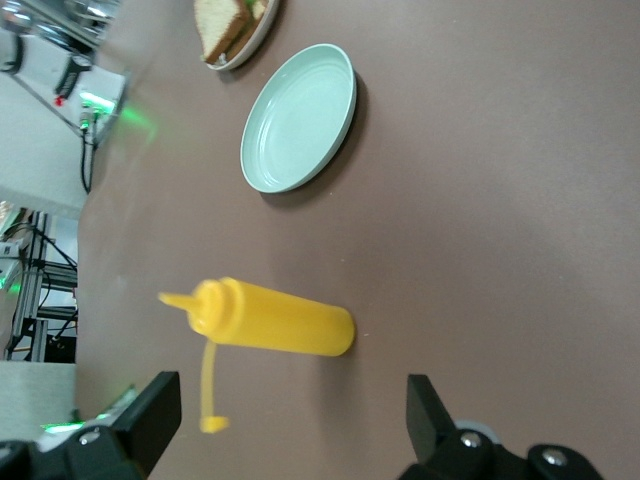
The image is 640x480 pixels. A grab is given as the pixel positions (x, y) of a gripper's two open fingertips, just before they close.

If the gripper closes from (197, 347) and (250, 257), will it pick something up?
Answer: Yes

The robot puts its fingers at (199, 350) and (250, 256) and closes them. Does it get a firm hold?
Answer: Yes

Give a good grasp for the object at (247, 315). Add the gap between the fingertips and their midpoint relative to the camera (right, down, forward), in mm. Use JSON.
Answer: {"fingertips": [[202, 341], [250, 269]], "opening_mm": 70, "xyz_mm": [-70, 47, 279]}

